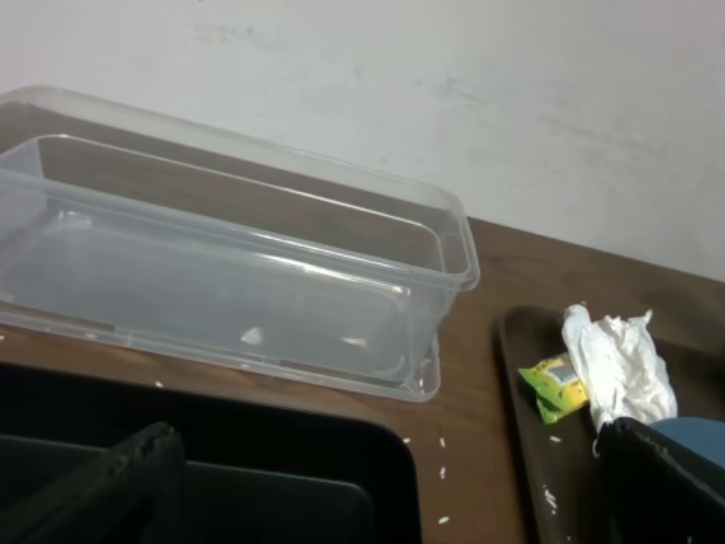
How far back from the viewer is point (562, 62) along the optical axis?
1.729 feet

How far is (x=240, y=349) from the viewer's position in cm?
32.2

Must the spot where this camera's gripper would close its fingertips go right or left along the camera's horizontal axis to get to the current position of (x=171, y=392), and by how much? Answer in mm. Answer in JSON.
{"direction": "left", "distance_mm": 95}

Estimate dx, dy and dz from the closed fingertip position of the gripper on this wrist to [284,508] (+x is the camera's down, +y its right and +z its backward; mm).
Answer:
(85, -43, -152)

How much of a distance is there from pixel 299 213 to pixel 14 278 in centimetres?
19.2

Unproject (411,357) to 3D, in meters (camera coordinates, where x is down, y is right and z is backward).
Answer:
(0.057, 0.033, -0.327)

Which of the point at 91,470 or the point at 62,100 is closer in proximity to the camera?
the point at 91,470

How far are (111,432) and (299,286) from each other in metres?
0.120

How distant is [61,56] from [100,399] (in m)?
0.478

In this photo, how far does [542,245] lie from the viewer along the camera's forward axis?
60.5 cm

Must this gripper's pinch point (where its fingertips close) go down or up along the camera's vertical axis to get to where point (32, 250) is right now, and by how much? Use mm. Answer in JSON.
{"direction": "up", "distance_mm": 46}

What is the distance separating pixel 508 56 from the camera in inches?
20.72

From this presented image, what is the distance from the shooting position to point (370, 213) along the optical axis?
0.391m

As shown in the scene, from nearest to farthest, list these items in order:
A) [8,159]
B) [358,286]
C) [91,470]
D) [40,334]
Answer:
[91,470]
[358,286]
[40,334]
[8,159]

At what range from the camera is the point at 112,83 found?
0.564m

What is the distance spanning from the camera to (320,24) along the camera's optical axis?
1.710ft

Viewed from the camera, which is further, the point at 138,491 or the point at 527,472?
the point at 527,472

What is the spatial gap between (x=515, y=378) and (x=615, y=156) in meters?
0.364

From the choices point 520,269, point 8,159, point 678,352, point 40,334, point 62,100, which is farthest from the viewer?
point 520,269

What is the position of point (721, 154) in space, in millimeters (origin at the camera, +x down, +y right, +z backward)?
(-142, 436, -568)

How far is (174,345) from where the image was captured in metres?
0.318

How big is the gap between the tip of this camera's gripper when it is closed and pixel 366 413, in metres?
0.226

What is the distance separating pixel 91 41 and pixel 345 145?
0.293m

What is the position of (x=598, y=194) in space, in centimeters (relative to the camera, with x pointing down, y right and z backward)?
(-9.8, 29.9, -60.2)

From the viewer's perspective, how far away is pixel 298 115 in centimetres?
57.1

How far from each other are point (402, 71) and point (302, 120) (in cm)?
12.6
